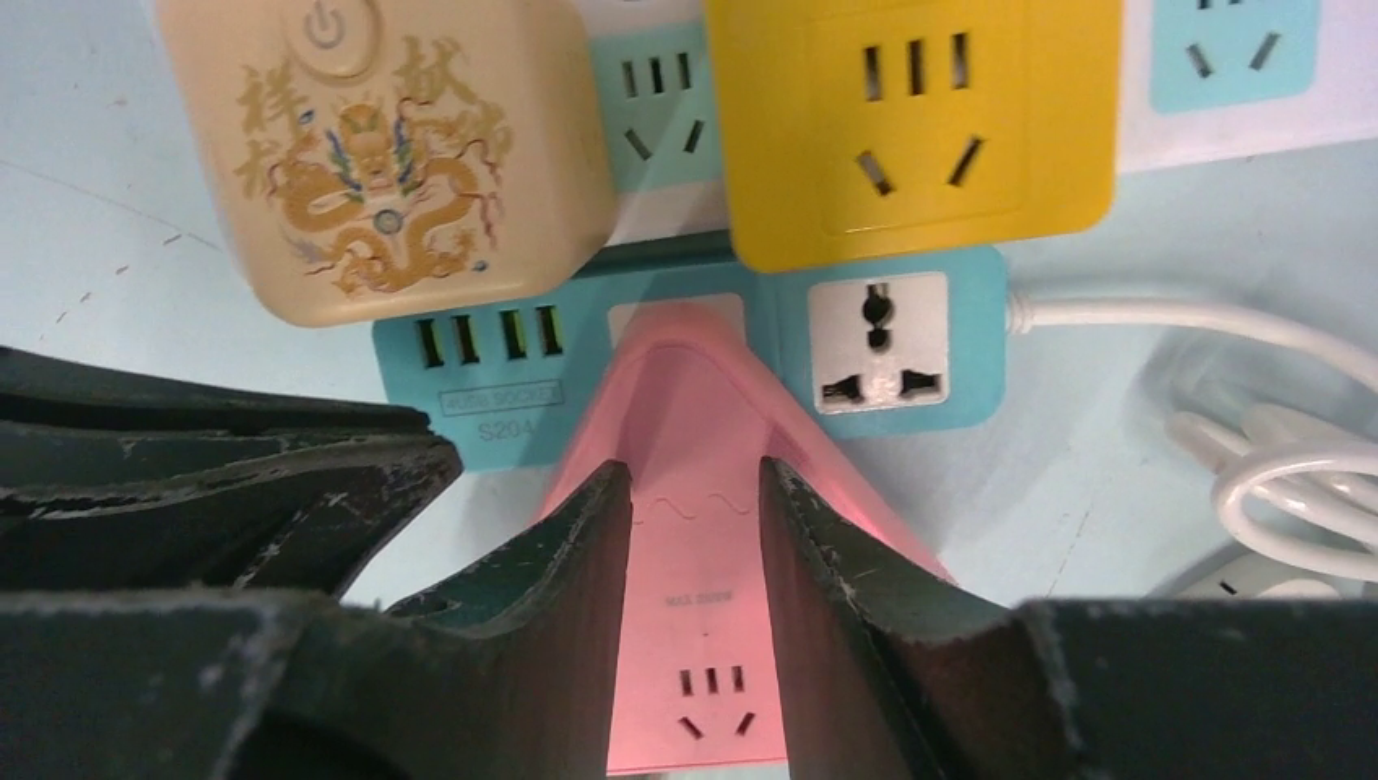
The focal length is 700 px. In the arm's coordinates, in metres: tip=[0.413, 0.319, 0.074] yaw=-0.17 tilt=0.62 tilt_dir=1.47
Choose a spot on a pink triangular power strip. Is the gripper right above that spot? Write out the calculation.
Pink triangular power strip: pixel (696, 413)
Spot straight below the gripper: (693, 464)
Offset right in the picture ~ 0.000 m
Offset up in the picture ~ 0.011 m
Picture right, in the arm's axes = (cos(yaw), sin(yaw)) = (cos(-0.17), sin(-0.17)) = (0.986, -0.169)
Picture up, in the arm's axes = (-sin(yaw), cos(yaw)) = (0.169, 0.986)
Move = offset right * picture right + offset up * picture up = 0.000 * (0.986, -0.169) + 0.011 * (0.169, 0.986) = (0.002, 0.011) m
Goal = tip + move = (0.413, 0.319) + (0.002, 0.011) = (0.415, 0.330) m
Length of the move = sqrt(0.002**2 + 0.011**2) = 0.011 m
Lined up (within 0.02 m)? 0.011 < 0.02, so yes
